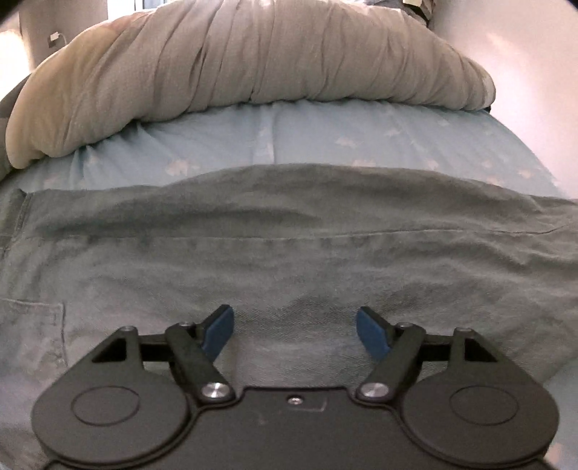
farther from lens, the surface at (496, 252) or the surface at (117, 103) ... The surface at (117, 103).
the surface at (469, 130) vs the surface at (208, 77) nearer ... The surface at (208, 77).
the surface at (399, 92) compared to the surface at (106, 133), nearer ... The surface at (106, 133).
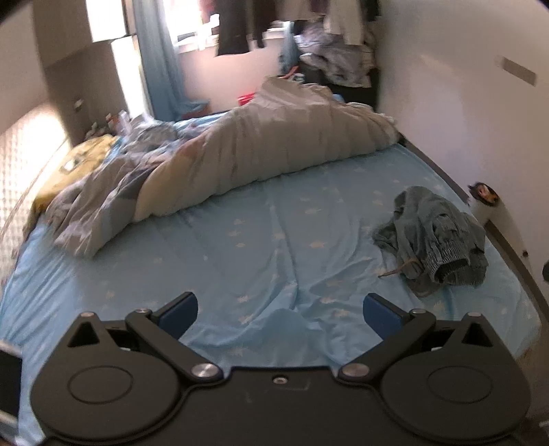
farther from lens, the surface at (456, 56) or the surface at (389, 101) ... The surface at (389, 101).
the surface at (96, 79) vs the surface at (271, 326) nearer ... The surface at (271, 326).
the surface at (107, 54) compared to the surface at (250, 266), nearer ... The surface at (250, 266).
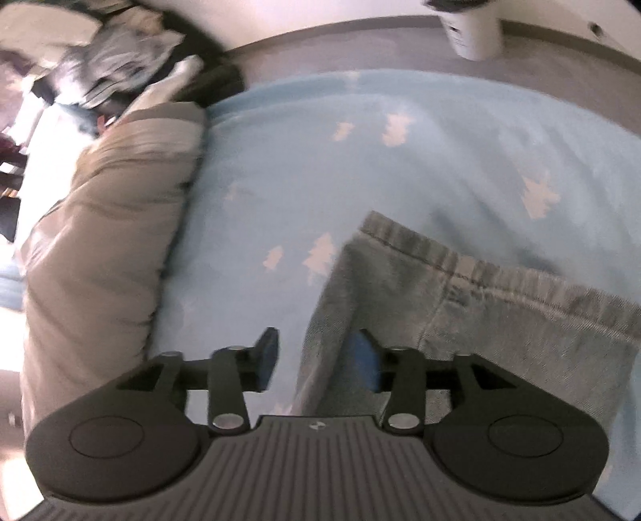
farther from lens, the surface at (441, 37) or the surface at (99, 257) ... The surface at (441, 37).
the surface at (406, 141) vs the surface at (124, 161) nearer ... The surface at (406, 141).
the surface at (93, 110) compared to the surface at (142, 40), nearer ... The surface at (142, 40).
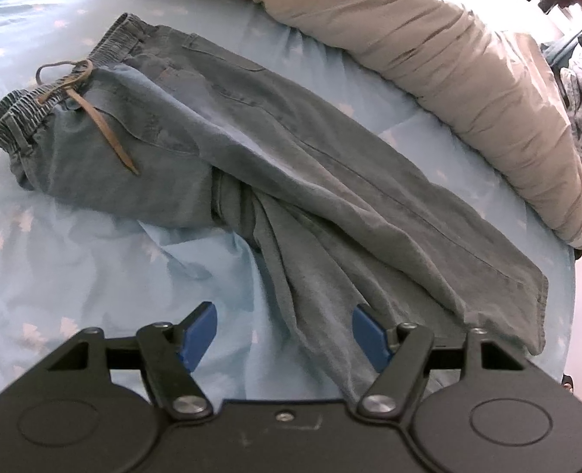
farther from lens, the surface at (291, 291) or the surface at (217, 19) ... The surface at (217, 19).
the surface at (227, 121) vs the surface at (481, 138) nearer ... The surface at (227, 121).
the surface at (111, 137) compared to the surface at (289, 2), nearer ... The surface at (111, 137).
